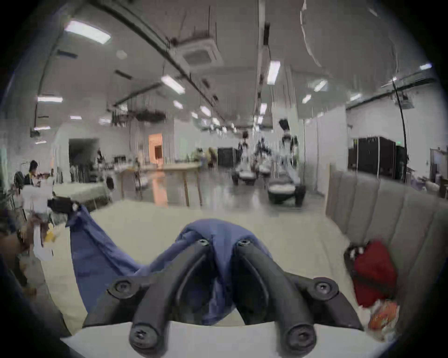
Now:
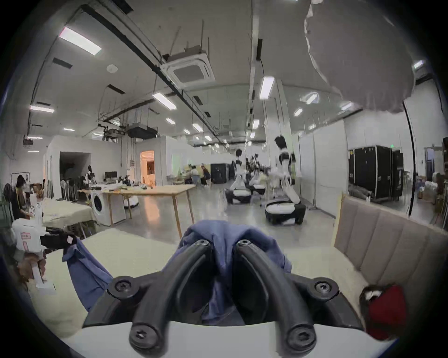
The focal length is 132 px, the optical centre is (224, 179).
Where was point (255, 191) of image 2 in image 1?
[260, 174]
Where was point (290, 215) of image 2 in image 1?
[291, 195]
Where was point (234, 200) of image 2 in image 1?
[239, 181]
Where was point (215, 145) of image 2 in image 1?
[223, 129]
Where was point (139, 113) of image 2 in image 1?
[147, 98]
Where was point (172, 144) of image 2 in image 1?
[180, 128]
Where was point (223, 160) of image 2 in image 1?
[230, 144]
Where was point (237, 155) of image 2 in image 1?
[244, 137]
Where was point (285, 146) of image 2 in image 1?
[288, 128]
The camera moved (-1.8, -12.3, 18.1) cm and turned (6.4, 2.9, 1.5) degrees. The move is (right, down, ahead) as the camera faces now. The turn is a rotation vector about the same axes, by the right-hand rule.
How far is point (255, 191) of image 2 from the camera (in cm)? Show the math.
Match in image 1: (260, 174)
Lens distortion: small
With the camera's turn undone = (260, 174) rotated by (-6.4, -2.9, -1.5) degrees = (253, 188)
Disparity in y = 188 − 191 = -3 px, too small to triangulate
Depth by eye ≈ 448.2 cm
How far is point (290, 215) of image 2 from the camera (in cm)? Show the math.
Match in image 1: (291, 195)
Lens distortion: too large to triangulate
Depth by eye ≈ 191.6 cm
